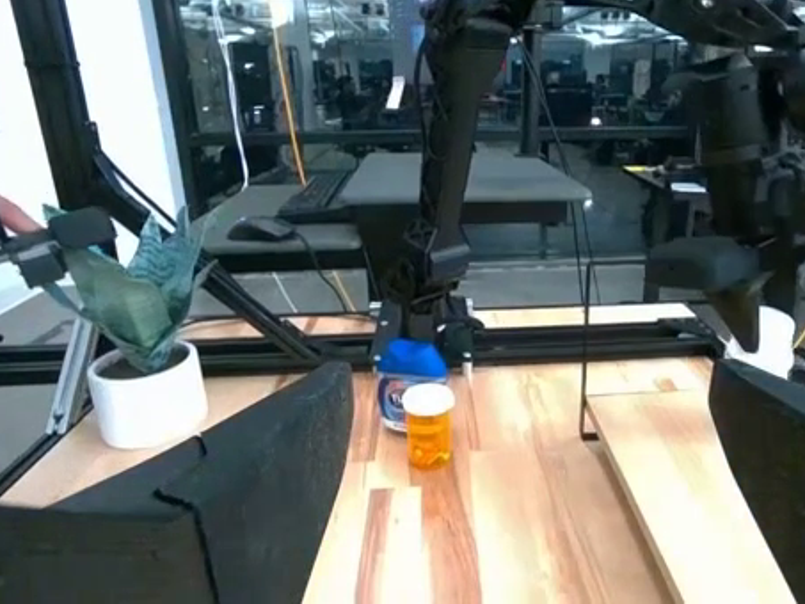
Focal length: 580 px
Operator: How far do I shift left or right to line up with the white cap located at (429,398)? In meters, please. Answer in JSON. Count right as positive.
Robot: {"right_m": -0.062}
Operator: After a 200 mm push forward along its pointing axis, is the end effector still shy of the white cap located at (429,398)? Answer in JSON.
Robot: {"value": true}
